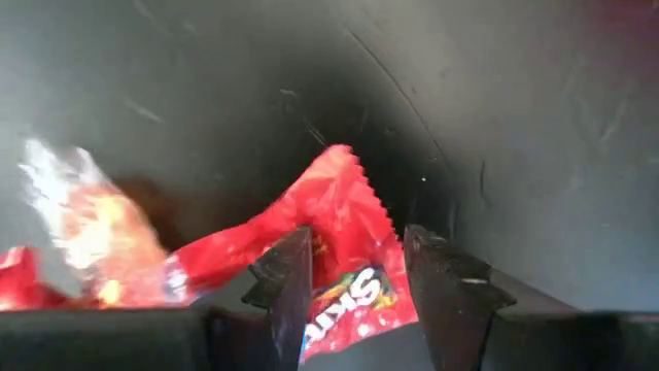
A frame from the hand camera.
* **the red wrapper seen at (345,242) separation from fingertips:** 1.0 centimetres
